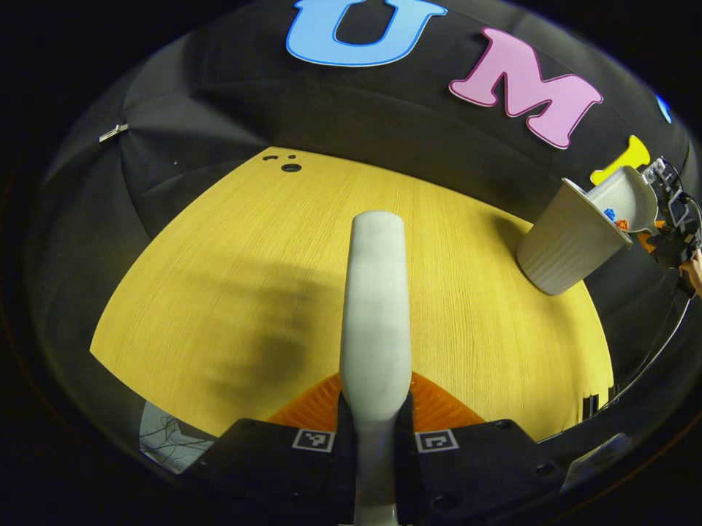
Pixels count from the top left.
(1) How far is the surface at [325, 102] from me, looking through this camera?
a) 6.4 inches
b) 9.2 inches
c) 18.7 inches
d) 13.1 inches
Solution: c
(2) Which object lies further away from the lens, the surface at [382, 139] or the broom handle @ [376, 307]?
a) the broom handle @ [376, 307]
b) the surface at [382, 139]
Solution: b
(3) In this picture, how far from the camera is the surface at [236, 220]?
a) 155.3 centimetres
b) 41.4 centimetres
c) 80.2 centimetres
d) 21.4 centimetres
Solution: b
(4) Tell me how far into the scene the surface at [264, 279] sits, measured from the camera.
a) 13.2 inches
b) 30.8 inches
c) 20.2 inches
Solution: a
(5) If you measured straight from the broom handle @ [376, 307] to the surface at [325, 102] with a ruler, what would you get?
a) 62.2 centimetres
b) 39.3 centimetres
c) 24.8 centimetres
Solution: a
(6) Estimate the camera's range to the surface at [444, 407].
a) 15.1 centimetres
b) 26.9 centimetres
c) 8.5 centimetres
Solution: c
